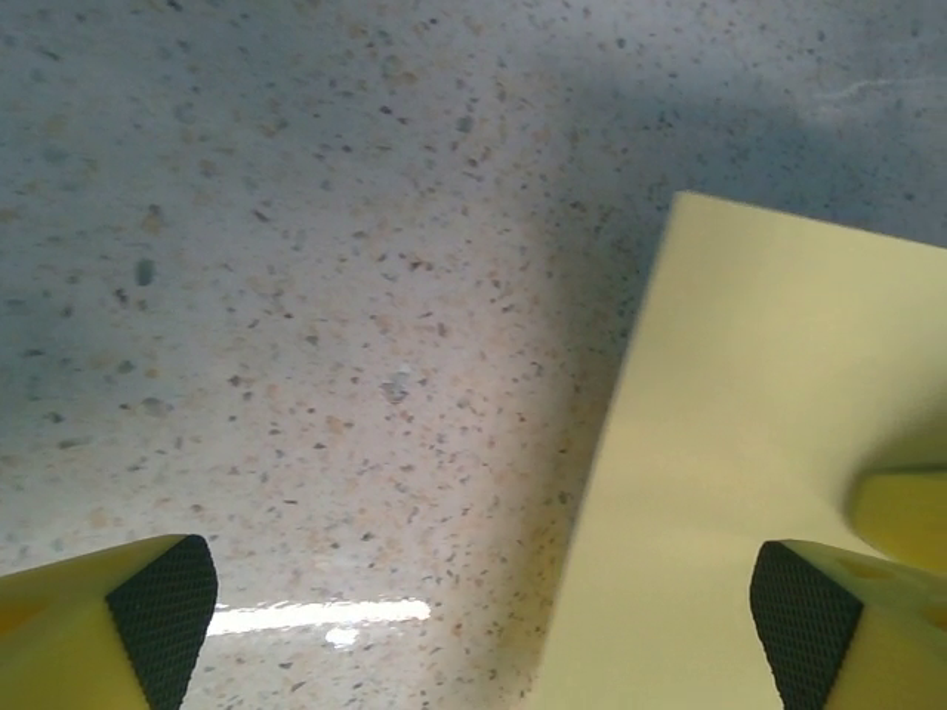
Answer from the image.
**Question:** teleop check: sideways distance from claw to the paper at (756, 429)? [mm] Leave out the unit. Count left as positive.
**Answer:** -67

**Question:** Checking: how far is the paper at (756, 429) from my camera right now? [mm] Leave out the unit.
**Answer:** 139

